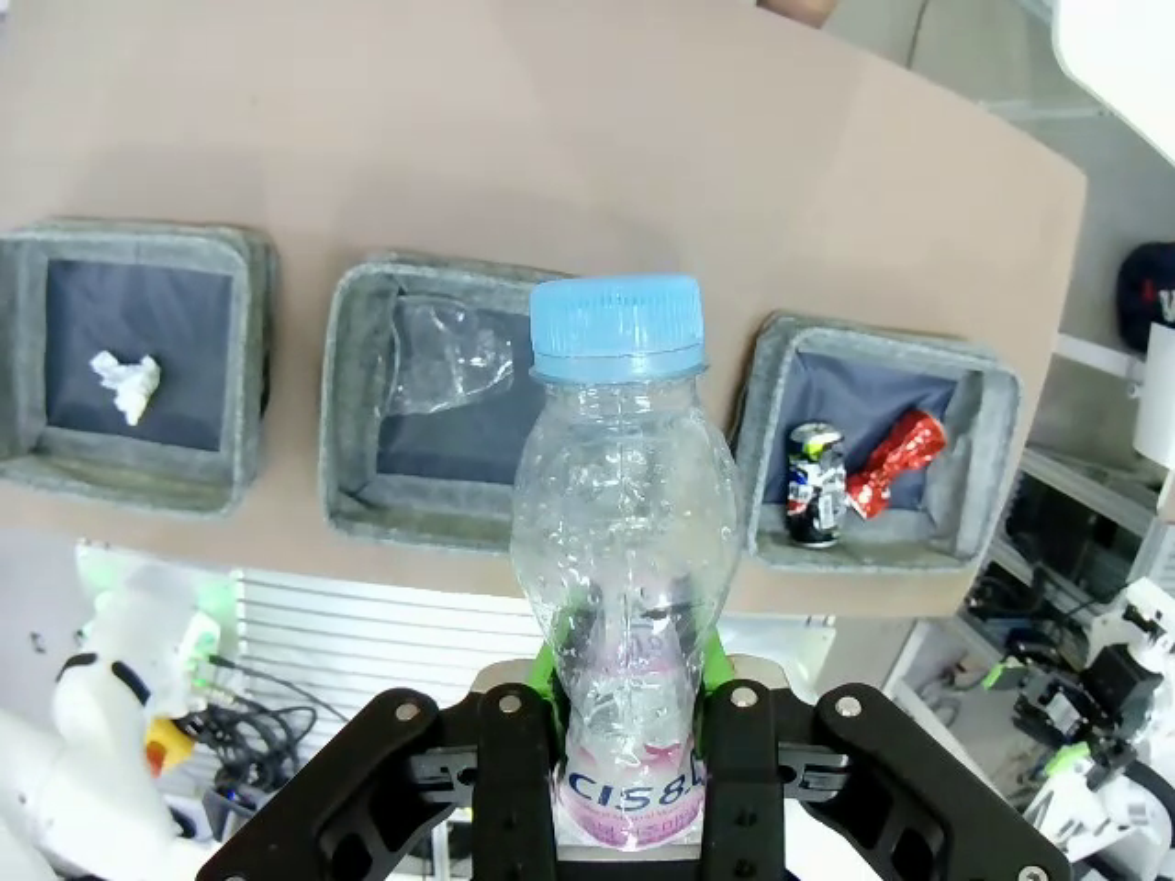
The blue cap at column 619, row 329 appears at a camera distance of 4.0 inches.
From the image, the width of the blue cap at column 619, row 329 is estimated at 0.6 inches.
